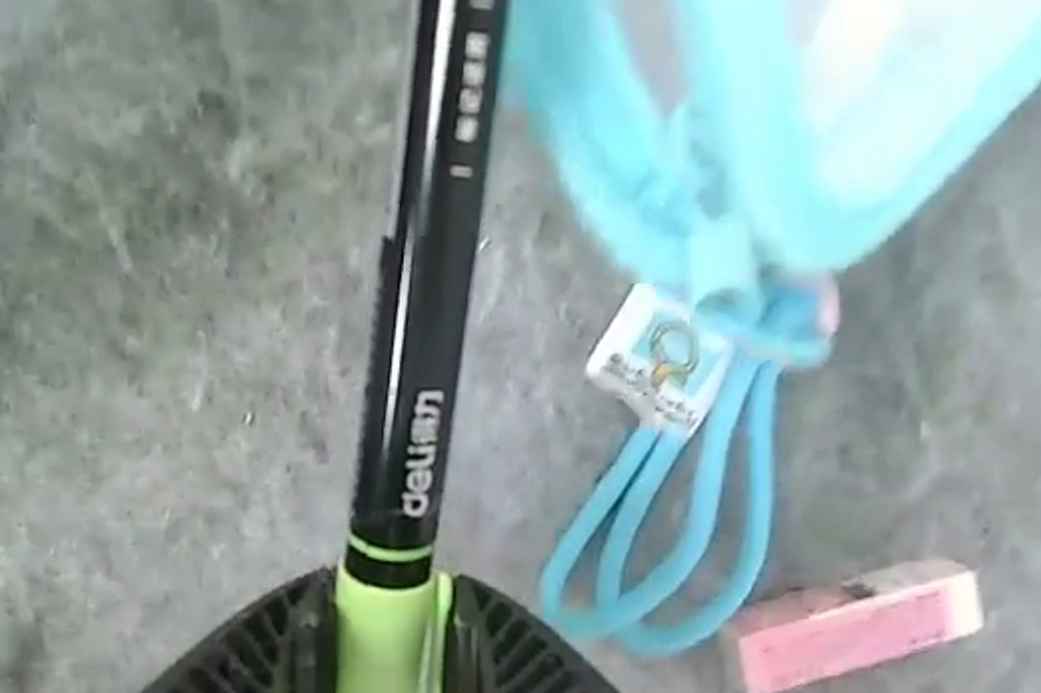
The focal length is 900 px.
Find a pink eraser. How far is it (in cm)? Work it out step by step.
Position in the image: (856, 626)
Endpoints: (843, 583), (866, 666)
Size in pixels = sqrt((866 - 843)^2 + (666 - 583)^2) = 86 px
Real size: about 2.0 cm
Depth = focal length * real size / size in pixels = 900 * 2.0 / 86 = 20.9 cm
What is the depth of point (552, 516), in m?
0.22
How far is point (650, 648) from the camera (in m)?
0.23
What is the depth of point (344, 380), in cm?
20.7
